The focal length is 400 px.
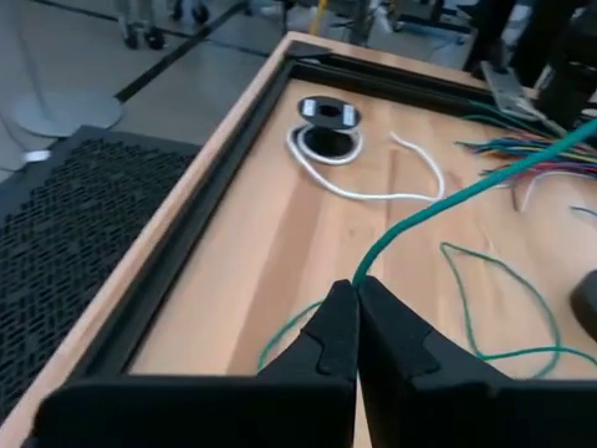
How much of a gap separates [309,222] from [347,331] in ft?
0.872

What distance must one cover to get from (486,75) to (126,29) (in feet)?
7.349

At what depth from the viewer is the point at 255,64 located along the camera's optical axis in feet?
7.813

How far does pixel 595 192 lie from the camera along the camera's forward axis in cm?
43.8

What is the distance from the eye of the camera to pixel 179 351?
241mm

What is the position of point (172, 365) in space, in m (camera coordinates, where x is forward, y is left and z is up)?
(0.234, 0.072, -0.081)

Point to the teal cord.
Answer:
[362, 269]

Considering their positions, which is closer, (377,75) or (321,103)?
(321,103)

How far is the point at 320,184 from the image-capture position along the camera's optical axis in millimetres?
377

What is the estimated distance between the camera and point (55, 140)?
5.250 feet

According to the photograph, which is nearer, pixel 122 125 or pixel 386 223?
pixel 386 223

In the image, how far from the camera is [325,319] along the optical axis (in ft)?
0.256

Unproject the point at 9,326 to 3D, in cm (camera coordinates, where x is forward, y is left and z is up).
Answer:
(42.6, 29.7, -10.6)

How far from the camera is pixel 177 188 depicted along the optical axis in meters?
0.345

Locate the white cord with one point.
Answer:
[352,194]

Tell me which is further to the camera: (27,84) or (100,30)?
(100,30)

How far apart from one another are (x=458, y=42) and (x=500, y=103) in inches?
120.66

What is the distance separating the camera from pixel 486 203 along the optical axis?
39.3cm

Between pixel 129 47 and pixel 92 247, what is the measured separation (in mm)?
2162
